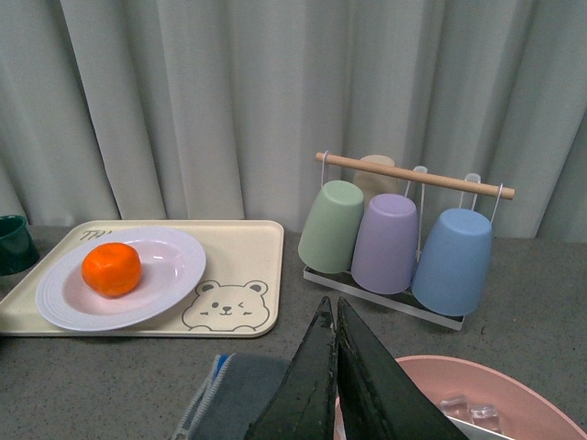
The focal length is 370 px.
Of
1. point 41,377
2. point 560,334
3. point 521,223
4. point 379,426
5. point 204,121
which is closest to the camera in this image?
point 379,426

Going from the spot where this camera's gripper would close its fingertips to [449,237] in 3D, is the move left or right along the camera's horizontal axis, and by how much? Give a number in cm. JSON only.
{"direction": "right", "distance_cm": 15.8}

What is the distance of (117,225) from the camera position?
673 millimetres

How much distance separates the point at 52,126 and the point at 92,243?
19.7 centimetres

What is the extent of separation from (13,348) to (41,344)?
0.032m

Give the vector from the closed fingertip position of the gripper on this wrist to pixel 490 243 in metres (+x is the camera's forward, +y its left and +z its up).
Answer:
(0.284, -0.200, 0.002)

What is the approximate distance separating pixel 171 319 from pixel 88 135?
34.2 cm

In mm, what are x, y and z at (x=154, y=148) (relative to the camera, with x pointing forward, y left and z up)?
(626, 240, 130)

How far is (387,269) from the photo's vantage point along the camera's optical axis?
0.436 metres

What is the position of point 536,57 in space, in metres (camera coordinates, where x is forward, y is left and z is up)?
(0.544, -0.365, 0.252)

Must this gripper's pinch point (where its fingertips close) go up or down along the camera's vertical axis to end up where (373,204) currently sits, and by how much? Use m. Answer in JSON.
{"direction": "up", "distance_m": 0.045}

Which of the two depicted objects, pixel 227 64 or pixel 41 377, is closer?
pixel 41 377

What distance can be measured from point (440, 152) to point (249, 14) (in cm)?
37.9

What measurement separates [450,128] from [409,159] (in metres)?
0.084

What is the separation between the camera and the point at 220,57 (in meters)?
0.529

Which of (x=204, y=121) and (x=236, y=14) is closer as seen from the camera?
(x=236, y=14)

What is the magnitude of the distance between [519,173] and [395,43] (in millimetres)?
317

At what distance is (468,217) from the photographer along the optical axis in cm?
39.7

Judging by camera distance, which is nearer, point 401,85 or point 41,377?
point 41,377

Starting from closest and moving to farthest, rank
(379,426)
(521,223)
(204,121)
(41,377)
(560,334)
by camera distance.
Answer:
(379,426) → (41,377) → (560,334) → (204,121) → (521,223)

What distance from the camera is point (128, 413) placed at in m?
0.375

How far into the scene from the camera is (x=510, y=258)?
24.22 inches

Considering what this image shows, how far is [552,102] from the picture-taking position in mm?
550

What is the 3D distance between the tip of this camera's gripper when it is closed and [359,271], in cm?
36.8

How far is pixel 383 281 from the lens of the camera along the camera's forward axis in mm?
445

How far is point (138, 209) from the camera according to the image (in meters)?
0.663

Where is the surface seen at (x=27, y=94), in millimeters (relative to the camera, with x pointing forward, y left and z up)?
(551, 405, 198)
